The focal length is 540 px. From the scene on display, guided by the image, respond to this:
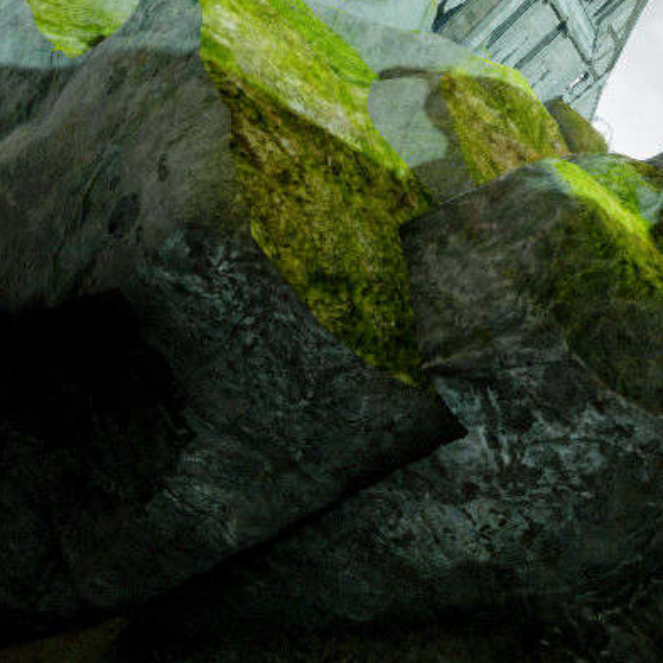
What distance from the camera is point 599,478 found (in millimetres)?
1781

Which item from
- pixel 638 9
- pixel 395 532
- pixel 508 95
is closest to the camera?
pixel 395 532

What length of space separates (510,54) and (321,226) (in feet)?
116

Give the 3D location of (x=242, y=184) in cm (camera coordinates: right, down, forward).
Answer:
(-24, -41, 158)

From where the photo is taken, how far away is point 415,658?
2.34m

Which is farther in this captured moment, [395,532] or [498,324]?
[395,532]

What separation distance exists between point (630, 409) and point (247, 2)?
2.16m

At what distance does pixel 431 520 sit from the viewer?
83.4 inches

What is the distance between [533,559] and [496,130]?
379 centimetres

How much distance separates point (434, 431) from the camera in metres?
1.87

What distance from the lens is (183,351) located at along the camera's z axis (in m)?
1.83

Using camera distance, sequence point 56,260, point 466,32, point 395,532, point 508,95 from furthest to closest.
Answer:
point 466,32 → point 508,95 → point 395,532 → point 56,260

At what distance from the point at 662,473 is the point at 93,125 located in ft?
7.68

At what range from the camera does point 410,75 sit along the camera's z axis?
5.21 m

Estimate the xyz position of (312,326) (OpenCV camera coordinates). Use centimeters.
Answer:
(-5, -2, 167)

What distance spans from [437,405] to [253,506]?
856mm

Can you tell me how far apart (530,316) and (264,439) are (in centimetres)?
102

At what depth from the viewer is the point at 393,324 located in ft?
6.14

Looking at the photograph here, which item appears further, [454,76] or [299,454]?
[454,76]

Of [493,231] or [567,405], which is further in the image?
[493,231]

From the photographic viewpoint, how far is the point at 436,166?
3.70m

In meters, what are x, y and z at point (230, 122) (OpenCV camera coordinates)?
(-0.29, -0.62, 1.67)

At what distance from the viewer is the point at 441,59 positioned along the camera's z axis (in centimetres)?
517
